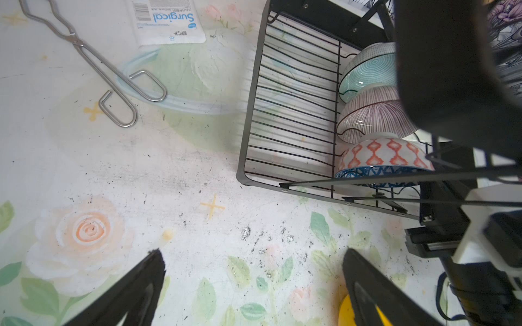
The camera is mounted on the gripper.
**Question:** If you ran np.fliplr on the photo, which side would the surgical mask packet @ (166, 22) appear on, right or left?
**Answer:** right

**Question:** As the camera sees it, are both 'the gripper isn't right of the surgical mask packet @ (166, 22)' and 'the surgical mask packet @ (166, 22) isn't left of the gripper' true?
**Answer:** no

